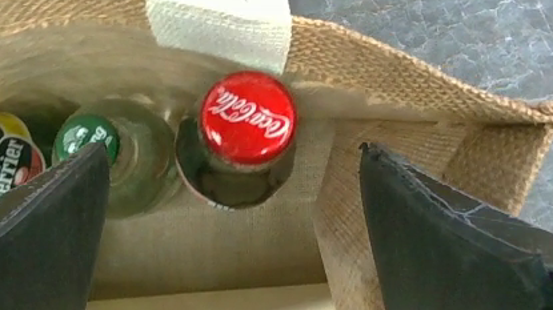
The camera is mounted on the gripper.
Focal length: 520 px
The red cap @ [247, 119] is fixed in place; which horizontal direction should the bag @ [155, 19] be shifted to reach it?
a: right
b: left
a
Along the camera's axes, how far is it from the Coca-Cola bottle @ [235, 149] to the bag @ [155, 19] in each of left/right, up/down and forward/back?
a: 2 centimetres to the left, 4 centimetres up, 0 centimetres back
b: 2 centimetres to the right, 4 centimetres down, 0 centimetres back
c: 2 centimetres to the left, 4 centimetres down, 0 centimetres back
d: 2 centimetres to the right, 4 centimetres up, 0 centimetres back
a
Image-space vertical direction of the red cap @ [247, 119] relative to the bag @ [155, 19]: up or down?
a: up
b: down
b
